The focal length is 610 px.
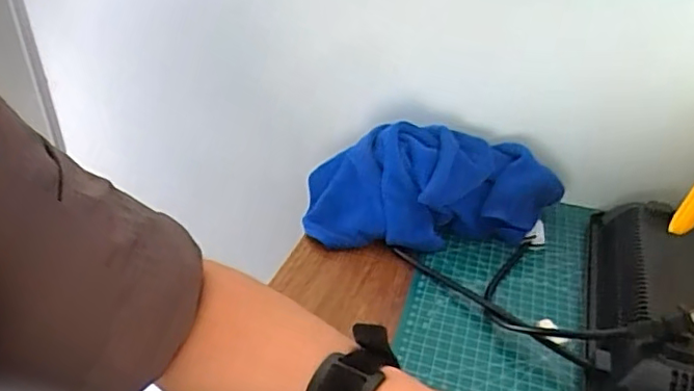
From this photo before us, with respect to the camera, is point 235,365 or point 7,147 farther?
point 235,365

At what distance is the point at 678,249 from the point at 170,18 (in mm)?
546

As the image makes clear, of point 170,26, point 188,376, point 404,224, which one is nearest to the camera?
point 188,376

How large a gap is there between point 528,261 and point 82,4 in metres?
0.58

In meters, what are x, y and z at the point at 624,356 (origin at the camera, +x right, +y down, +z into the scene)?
(0.191, 0.111, 0.422)

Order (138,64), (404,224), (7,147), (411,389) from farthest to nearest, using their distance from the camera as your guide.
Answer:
(138,64) > (404,224) > (411,389) > (7,147)

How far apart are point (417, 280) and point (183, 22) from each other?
36.5 centimetres

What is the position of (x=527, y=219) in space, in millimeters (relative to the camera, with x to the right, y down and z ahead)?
(173, 23, 588)

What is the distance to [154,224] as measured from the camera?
361mm

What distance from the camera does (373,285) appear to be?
1.752 ft

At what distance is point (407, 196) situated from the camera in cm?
56.6

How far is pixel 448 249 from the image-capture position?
572mm

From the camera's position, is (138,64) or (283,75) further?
(138,64)

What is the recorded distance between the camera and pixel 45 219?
278 mm

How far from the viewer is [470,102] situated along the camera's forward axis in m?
0.72

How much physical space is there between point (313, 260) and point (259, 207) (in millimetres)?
223

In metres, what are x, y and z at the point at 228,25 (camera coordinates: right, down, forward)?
(-0.114, -0.162, 0.585)

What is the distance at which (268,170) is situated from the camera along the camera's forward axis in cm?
71.5

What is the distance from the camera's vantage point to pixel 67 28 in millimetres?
765

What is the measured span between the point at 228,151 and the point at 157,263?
0.39 metres

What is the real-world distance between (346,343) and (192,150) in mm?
455

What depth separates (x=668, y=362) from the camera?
0.40 meters

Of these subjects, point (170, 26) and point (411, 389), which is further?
point (170, 26)
